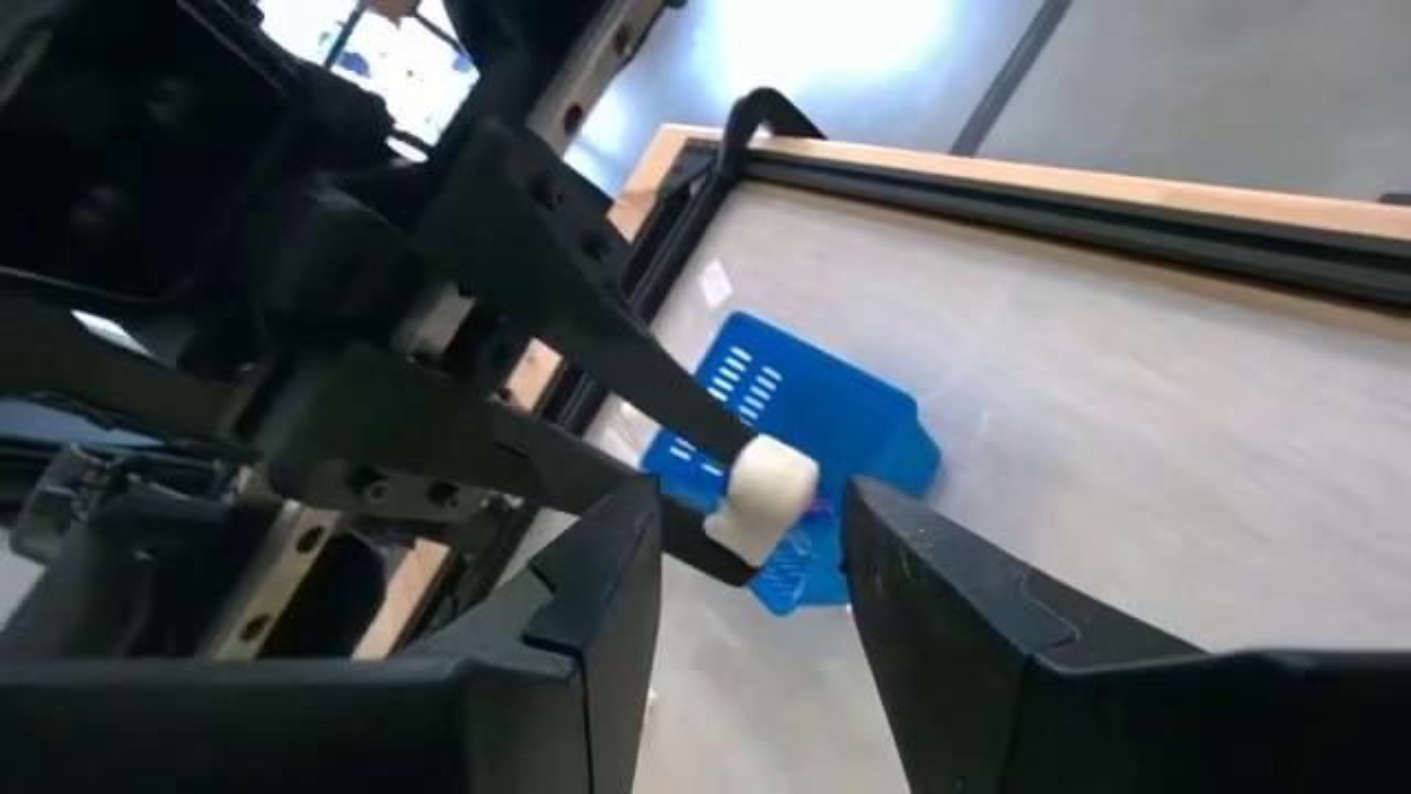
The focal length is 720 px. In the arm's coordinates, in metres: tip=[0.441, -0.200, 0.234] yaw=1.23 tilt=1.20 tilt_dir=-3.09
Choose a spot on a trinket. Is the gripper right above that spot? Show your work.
Trinket: at (770, 490)
Spot straight below the gripper: (770, 514)
Error right in the picture: about 0.001 m
Error up in the picture: about 0.003 m
Picture right, in the arm's axes = (cos(yaw), sin(yaw)) = (cos(1.23), sin(1.23)) = (0.334, 0.942)
Picture up, in the arm's axes = (-sin(yaw), cos(yaw)) = (-0.942, 0.334)
Move = error right * picture right + error up * picture up = 0.001 * (0.334, 0.942) + 0.003 * (-0.942, 0.334) = (-0.002, 0.002) m
Target = tip + move = (0.441, -0.200) + (-0.002, 0.002) = (0.439, -0.198) m
Distance to move = sqrt((-0.002)^2 + 0.002^2) = 0.003 m
Lined up (within 0.02 m)? 0.003 < 0.02, so yes
